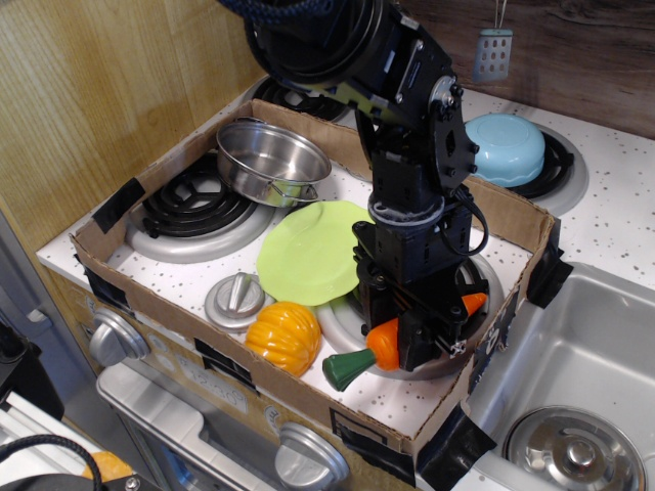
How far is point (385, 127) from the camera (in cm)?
32.1
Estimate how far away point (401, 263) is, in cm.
33.2
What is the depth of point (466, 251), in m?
0.352
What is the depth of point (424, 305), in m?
0.331
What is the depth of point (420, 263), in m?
0.338
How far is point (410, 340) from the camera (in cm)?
34.7
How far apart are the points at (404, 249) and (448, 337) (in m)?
0.053
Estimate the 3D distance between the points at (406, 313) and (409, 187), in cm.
8.1
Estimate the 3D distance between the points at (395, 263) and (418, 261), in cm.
1.2
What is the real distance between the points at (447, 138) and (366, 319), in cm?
14.1
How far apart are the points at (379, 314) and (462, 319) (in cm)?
8.6
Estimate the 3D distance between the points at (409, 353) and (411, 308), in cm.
2.6
